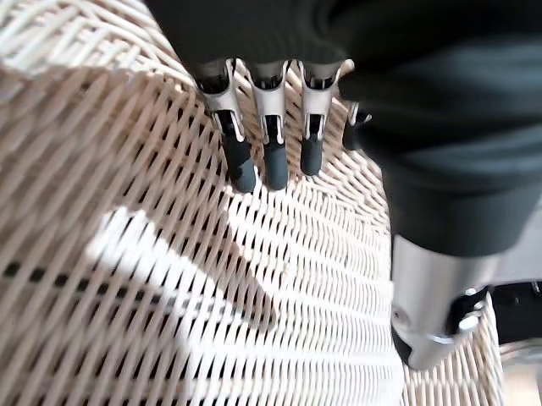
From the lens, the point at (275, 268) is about 143 millimeters away.
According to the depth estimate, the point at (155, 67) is 118 millimeters from the camera.
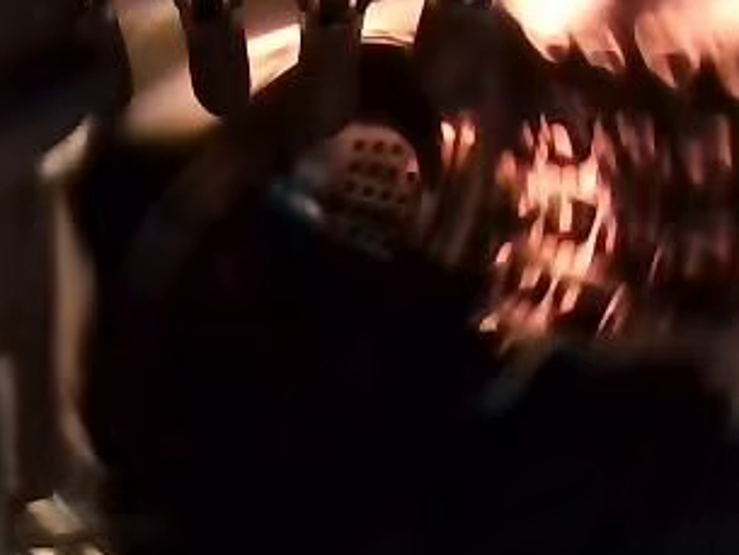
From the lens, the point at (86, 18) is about 61 millimeters away.
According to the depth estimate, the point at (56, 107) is 61 millimeters from the camera.
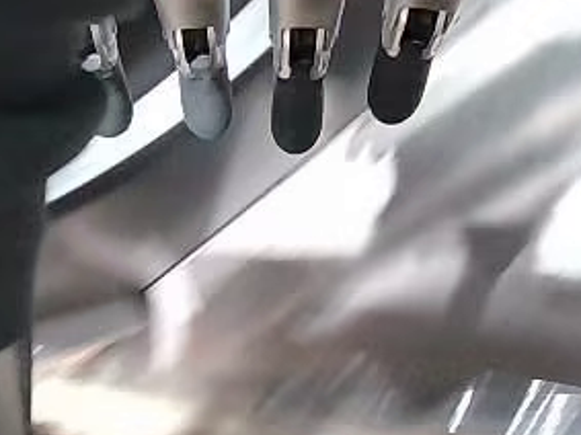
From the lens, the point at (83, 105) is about 63 millimeters away.
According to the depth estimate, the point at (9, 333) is 67 millimeters from the camera.
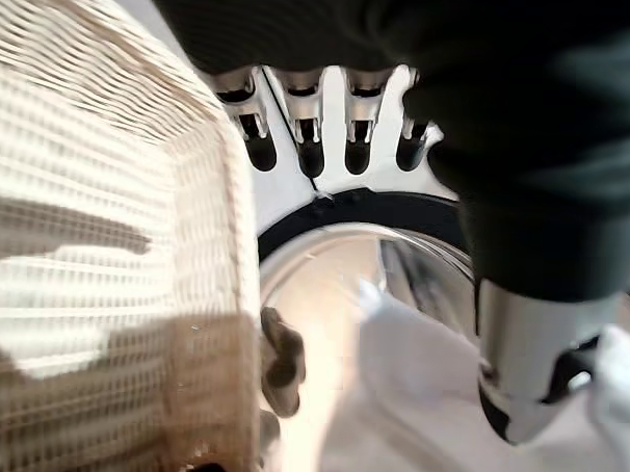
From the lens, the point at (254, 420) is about 215 millimeters away.
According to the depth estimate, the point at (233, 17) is 69 millimeters from the camera.
